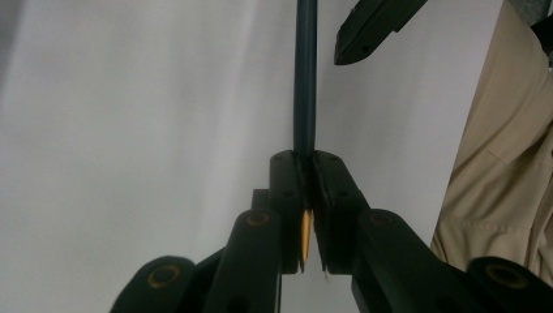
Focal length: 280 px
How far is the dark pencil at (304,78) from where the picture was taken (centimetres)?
8.2 centimetres

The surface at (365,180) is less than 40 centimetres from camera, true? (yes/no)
Yes

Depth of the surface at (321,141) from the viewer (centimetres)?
18.0 centimetres

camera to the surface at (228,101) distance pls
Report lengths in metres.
0.168 metres

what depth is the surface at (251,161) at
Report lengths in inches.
6.8 inches

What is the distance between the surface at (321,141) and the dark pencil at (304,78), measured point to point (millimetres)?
101 millimetres

